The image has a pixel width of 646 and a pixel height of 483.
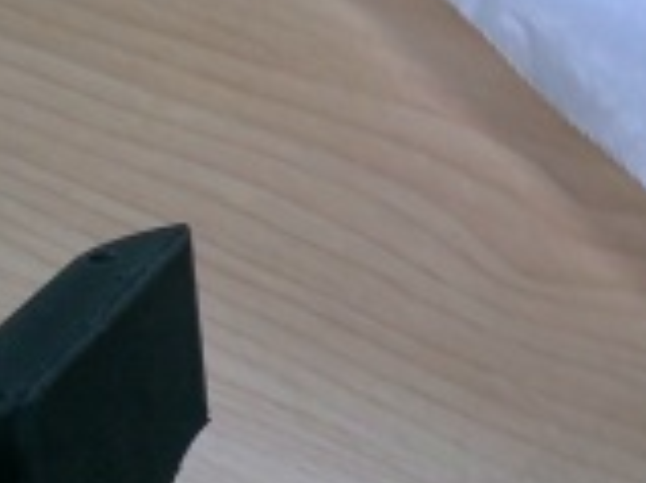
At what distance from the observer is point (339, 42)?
0.778 ft

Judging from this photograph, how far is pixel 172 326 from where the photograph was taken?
3.76 inches

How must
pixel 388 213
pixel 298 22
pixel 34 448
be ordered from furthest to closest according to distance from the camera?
1. pixel 298 22
2. pixel 388 213
3. pixel 34 448

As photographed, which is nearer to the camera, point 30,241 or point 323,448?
point 323,448

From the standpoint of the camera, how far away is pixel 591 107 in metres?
0.209

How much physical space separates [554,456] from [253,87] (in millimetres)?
123

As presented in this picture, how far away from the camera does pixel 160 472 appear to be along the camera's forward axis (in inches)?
3.63

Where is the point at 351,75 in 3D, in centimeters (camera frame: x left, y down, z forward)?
(-0.8, -4.3, 22.7)

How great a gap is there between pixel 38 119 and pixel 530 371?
0.135m

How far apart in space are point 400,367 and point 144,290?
0.083 m

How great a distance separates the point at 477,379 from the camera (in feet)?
0.523

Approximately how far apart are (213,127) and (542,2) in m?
0.101

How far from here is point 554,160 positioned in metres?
0.198

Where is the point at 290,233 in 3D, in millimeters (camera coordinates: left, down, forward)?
(6, -2, 190)

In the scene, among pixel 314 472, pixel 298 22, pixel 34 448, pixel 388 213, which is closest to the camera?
pixel 34 448

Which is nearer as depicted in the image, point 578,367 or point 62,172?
point 578,367

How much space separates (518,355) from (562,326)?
0.011 metres

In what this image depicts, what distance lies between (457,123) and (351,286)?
0.056 metres

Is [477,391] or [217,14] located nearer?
[477,391]

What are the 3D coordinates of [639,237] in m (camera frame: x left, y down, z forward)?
(-0.067, -0.001, 0.179)

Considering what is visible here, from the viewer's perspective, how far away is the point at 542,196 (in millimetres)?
190

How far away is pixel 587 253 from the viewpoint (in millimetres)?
177

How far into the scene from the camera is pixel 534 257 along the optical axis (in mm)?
178
